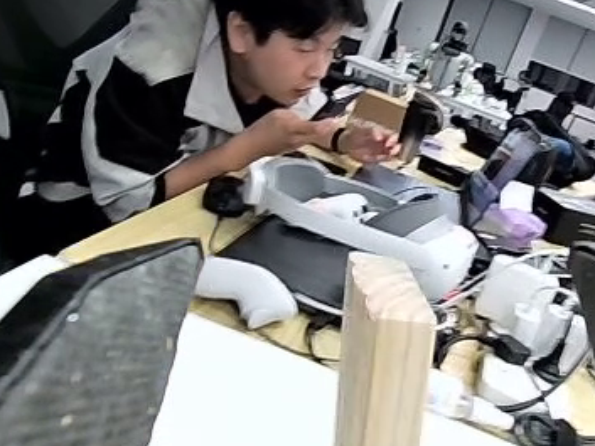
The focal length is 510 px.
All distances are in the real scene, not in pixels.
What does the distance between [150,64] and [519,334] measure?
27.60 inches

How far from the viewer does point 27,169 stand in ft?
3.307

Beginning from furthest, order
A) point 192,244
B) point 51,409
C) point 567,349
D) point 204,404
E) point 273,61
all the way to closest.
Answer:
1. point 273,61
2. point 567,349
3. point 204,404
4. point 192,244
5. point 51,409

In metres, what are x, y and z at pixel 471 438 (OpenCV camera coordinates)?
(0.152, 0.191, 0.425)

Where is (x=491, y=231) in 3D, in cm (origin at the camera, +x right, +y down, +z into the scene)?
(39.6, 1.6, 99.6)

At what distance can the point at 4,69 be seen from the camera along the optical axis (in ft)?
3.750

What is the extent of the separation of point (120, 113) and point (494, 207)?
2.320 ft

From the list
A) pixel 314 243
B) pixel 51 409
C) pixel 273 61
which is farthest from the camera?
pixel 273 61

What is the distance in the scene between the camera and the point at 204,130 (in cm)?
91.7

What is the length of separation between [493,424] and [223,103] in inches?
26.22

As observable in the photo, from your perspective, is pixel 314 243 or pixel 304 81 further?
pixel 304 81

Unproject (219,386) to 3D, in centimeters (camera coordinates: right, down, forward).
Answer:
(-6.0, 12.9, 41.6)

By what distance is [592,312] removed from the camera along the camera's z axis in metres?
0.080

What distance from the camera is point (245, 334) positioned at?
500mm

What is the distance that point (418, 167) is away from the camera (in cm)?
138.8

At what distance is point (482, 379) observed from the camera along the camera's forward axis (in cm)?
49.0

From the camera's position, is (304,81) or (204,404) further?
(304,81)

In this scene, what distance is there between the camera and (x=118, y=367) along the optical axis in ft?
0.247

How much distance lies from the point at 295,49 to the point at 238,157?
191mm

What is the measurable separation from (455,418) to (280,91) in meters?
0.595

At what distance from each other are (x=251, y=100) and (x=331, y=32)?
0.612 feet

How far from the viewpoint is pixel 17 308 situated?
0.227 feet

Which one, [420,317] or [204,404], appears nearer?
[420,317]
